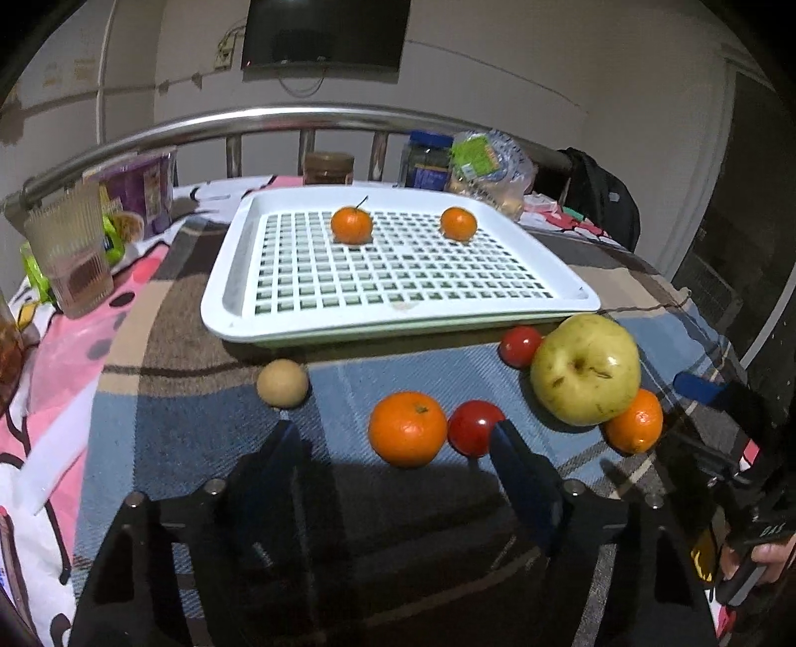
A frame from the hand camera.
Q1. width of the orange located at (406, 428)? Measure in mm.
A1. 37 mm

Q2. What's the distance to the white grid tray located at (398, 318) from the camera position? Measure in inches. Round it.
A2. 7 in

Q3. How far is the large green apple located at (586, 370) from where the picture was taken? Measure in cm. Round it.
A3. 14 cm

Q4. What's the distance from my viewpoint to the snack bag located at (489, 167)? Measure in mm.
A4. 409 mm

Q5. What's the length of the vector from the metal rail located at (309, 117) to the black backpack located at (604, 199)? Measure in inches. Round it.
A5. 31 in

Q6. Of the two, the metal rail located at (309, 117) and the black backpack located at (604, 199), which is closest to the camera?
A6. The metal rail

